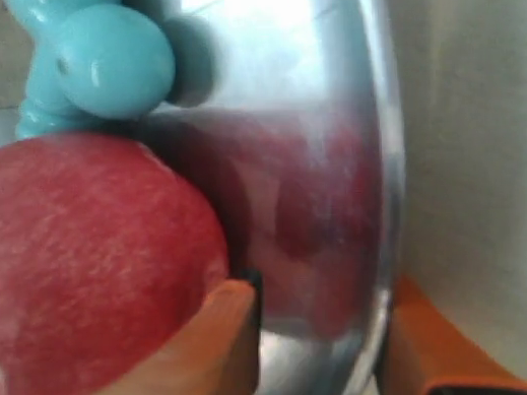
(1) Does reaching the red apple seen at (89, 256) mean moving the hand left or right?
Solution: Relative to the end effector, the red apple seen at (89, 256) falls on the left.
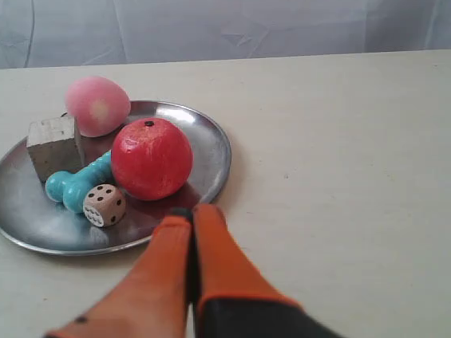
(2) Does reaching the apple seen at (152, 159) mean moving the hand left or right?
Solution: Relative to the end effector, the apple seen at (152, 159) falls on the left.
